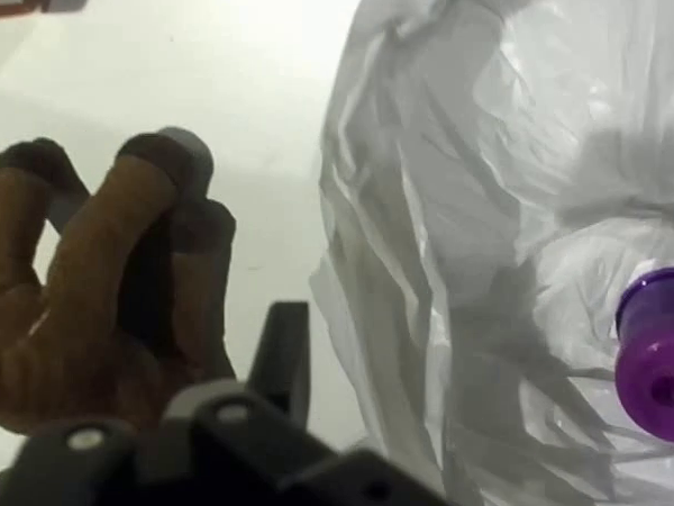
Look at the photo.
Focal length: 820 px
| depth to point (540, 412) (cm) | 31.0 |
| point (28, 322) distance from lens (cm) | 31.0 |
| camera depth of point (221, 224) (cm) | 35.7 |
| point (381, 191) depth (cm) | 24.8 |
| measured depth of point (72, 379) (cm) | 31.2 |
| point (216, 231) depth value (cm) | 35.4 |
